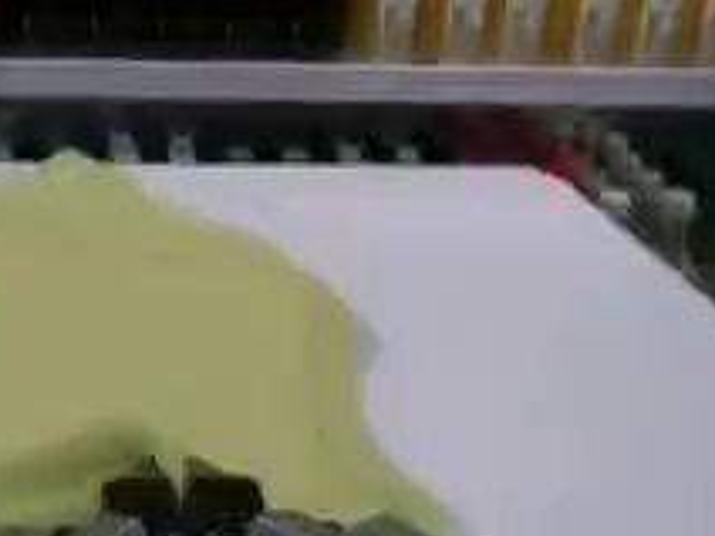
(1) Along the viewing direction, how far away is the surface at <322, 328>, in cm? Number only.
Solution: 53.7
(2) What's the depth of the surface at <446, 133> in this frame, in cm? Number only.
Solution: 145.8
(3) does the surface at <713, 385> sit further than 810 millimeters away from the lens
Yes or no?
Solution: No.
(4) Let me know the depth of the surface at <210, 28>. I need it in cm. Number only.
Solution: 121.6
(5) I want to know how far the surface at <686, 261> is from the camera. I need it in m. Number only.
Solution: 1.441
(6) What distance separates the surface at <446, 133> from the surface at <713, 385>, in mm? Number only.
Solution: 946
